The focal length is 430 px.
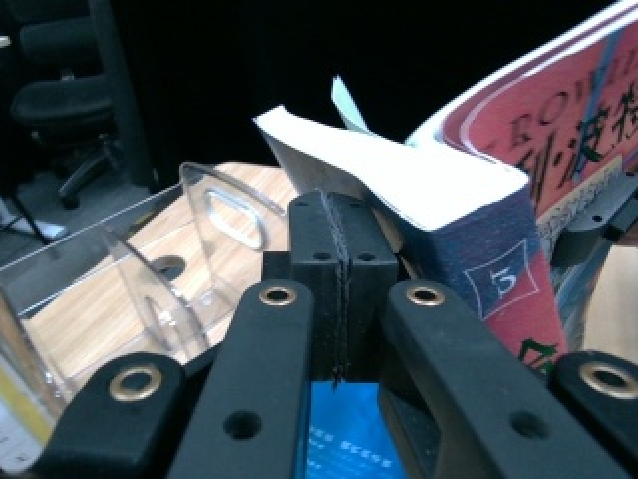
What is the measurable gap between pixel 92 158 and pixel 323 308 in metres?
2.175

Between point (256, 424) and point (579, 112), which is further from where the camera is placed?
point (579, 112)

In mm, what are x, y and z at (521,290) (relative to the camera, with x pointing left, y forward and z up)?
(-53, 115, -13)

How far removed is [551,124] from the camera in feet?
0.472

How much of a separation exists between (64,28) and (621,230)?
2258 millimetres

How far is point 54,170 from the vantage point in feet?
6.639

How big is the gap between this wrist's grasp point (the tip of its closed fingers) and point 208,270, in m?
0.373

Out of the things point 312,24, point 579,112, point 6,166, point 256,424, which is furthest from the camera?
point 6,166

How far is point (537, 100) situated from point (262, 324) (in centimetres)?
11.8

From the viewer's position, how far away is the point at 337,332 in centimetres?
8.9

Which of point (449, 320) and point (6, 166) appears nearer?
point (449, 320)

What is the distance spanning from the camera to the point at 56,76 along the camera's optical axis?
1.993 meters

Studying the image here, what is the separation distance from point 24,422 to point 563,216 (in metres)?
0.224

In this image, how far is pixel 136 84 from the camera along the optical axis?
4.286 feet

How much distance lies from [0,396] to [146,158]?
1.444 metres

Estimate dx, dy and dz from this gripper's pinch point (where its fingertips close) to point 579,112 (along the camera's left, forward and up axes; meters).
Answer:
(-0.083, 0.036, 0.044)

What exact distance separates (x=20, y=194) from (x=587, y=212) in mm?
2374

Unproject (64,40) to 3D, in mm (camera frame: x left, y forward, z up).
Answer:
(1115, 1828, 870)

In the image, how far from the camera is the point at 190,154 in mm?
1617

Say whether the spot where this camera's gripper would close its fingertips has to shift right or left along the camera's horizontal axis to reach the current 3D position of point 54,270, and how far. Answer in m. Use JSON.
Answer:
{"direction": "left", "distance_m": 0.198}

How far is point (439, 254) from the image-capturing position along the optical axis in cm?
9.2

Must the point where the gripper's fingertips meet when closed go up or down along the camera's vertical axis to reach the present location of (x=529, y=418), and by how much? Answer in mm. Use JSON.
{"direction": "down", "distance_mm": 19}

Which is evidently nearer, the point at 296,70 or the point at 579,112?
the point at 579,112

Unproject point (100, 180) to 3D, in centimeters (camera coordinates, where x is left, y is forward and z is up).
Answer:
(105.6, 203.2, 28.4)

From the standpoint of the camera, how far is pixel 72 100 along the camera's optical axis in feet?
5.532

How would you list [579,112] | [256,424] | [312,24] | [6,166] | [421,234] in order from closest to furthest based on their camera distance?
[256,424], [421,234], [579,112], [312,24], [6,166]

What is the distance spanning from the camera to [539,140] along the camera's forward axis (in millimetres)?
144
